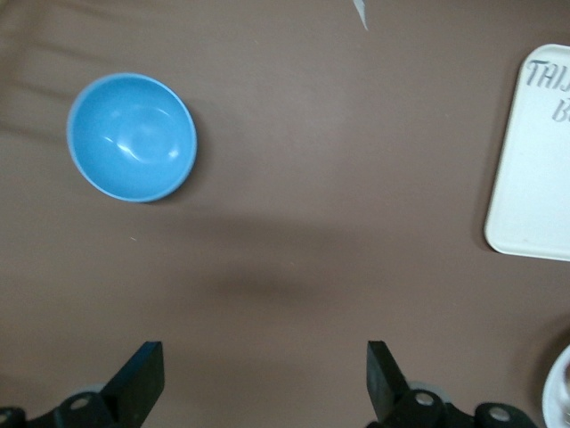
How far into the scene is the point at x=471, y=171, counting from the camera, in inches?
Approx. 17.7 in.
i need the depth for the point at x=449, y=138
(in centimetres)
Approx. 44.0 cm.
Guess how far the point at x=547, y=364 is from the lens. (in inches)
Approx. 19.7 in.
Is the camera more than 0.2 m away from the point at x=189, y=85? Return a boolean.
True
